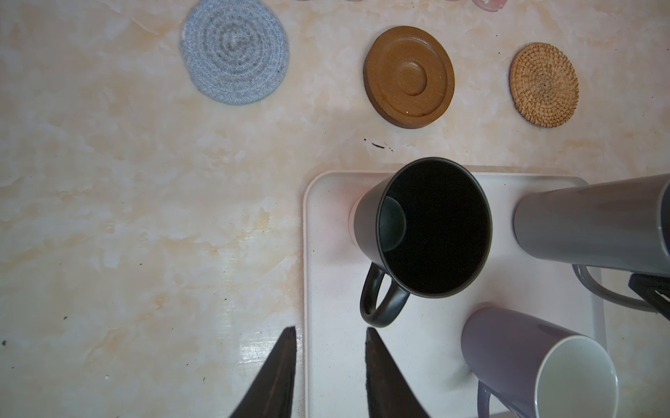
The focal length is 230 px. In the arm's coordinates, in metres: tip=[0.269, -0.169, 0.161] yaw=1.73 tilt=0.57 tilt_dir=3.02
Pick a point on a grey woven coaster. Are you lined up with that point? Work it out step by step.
Grey woven coaster: at (233, 45)
Spot straight below the gripper: (302, 270)
Error right in the image ≈ -0.070 m
Error up in the image ≈ 0.213 m
Image right, in the arm's axes = (cos(yaw), sin(yaw)) = (cos(1.73), sin(1.73)) = (-0.159, 0.987)
Image up, in the arm's axes = (-sin(yaw), cos(yaw)) = (-0.987, -0.159)
Move = error right × image right + error up × image up = -0.070 × (-0.159, 0.987) + 0.213 × (-0.987, -0.159) = (-0.199, -0.103) m
Goal = tip + move = (0.269, -0.169) + (-0.199, -0.103) = (0.070, -0.272) m
Distance to move = √((-0.199)² + (-0.103)²) = 0.224 m
Lined up (within 0.02 m)? 0.224 ≥ 0.02, so no
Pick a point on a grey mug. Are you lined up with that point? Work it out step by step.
Grey mug: at (564, 362)
Spot straight below the gripper: (302, 270)
Error right in the image ≈ 0.248 m
Error up in the image ≈ -0.079 m
Image right, in the arm's axes = (cos(yaw), sin(yaw)) = (cos(1.73), sin(1.73)) = (-0.159, 0.987)
Image up, in the arm's axes = (-sin(yaw), cos(yaw)) = (-0.987, -0.159)
Move = error right × image right + error up × image up = 0.248 × (-0.159, 0.987) + (-0.079) × (-0.987, -0.159) = (0.039, 0.257) m
Goal = tip + move = (0.269, -0.169) + (0.039, 0.257) = (0.308, 0.088) m
Distance to move = √(0.039² + 0.257²) = 0.260 m
Lined up (within 0.02 m)? 0.260 ≥ 0.02, so no
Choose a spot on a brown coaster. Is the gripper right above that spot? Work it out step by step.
Brown coaster: at (408, 70)
Spot straight below the gripper: (302, 270)
Error right in the image ≈ 0.121 m
Error up in the image ≈ 0.211 m
Image right, in the arm's axes = (cos(yaw), sin(yaw)) = (cos(1.73), sin(1.73)) = (-0.159, 0.987)
Image up, in the arm's axes = (-sin(yaw), cos(yaw)) = (-0.987, -0.159)
Move = error right × image right + error up × image up = 0.121 × (-0.159, 0.987) + 0.211 × (-0.987, -0.159) = (-0.227, 0.086) m
Goal = tip + move = (0.269, -0.169) + (-0.227, 0.086) = (0.042, -0.083) m
Distance to move = √((-0.227)² + 0.086²) = 0.243 m
Lined up (within 0.02 m)? 0.243 ≥ 0.02, so no
